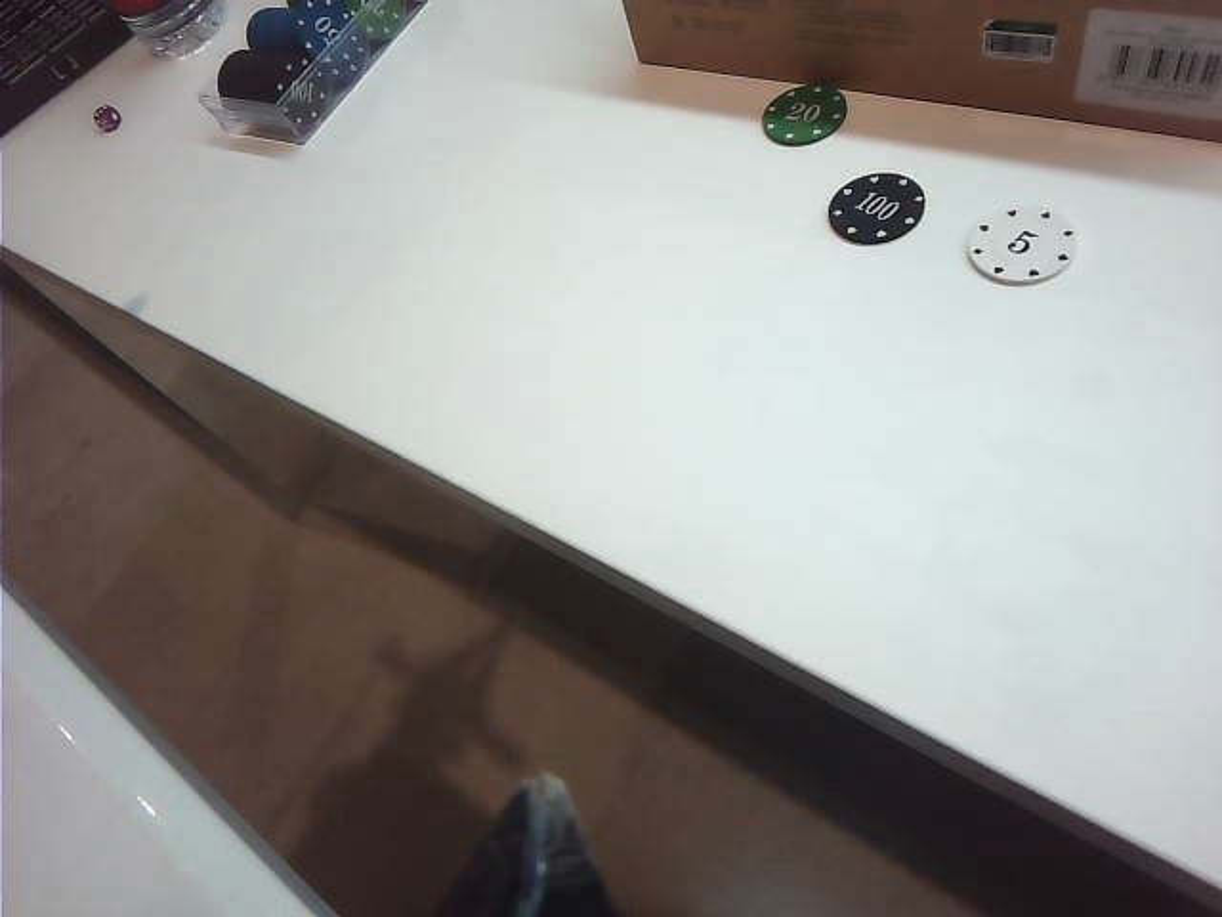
> Check whether the width of the chip at pixel (802, 113) is under 3cm. True or false?
false
